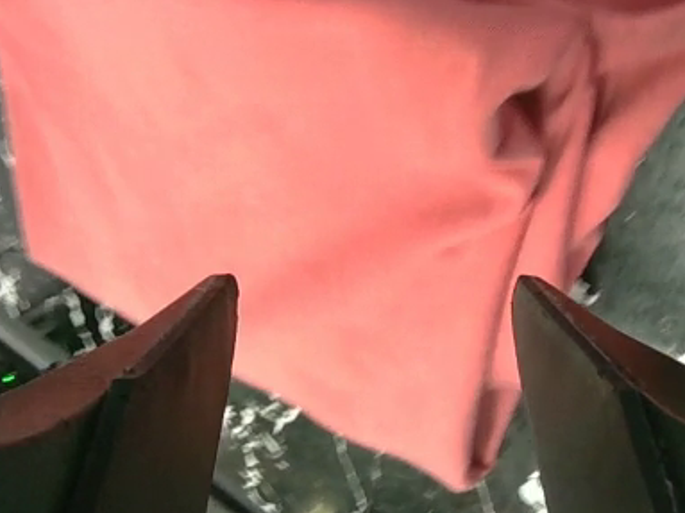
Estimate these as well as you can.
* **fingertip distance (the cloth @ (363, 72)):** 6.1 cm
